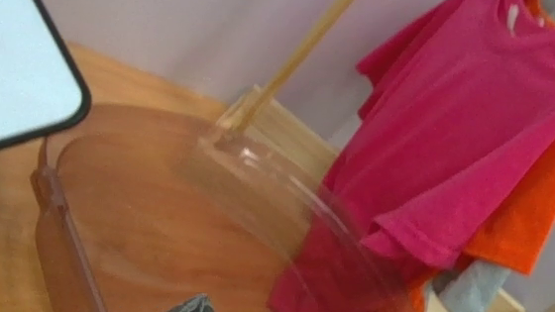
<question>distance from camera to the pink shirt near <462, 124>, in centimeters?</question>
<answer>63.0 centimetres</answer>
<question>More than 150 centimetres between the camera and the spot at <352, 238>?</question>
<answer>no</answer>
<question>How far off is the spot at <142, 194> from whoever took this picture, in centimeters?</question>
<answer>71.4 centimetres</answer>
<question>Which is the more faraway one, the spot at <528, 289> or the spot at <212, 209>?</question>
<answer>the spot at <528, 289></answer>
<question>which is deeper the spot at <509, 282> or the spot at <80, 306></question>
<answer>the spot at <509, 282></answer>
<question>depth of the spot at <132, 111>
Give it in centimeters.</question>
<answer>67.4 centimetres</answer>
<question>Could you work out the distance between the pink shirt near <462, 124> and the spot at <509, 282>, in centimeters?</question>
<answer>49.5 centimetres</answer>
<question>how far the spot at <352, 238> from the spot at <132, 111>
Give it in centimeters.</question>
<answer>26.2 centimetres</answer>
